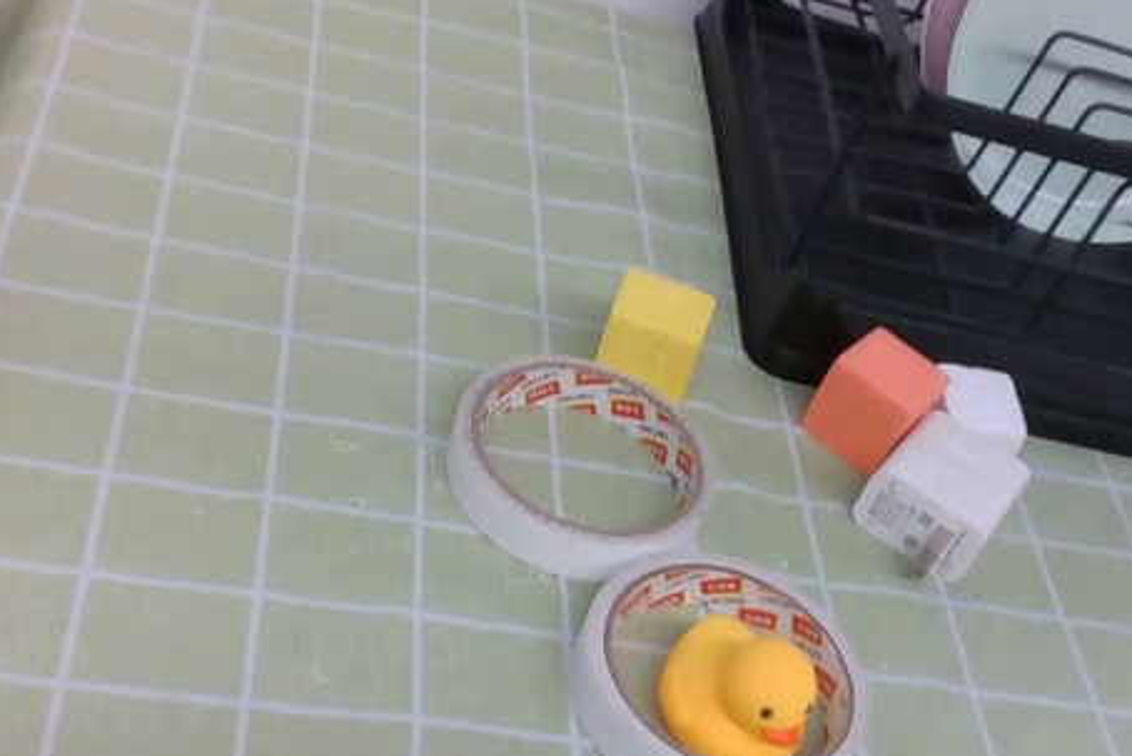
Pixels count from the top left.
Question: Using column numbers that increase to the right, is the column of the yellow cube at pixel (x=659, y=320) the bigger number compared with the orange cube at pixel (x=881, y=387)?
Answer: No

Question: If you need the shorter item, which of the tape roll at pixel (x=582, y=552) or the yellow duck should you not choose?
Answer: The tape roll

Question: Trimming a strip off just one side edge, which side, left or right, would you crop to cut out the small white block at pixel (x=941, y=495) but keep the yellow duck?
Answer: Right

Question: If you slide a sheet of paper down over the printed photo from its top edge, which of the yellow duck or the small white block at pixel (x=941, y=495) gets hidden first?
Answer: The small white block

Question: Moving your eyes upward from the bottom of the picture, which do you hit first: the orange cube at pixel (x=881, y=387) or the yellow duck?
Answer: The yellow duck

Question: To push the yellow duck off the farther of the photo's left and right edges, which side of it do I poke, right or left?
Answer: Right

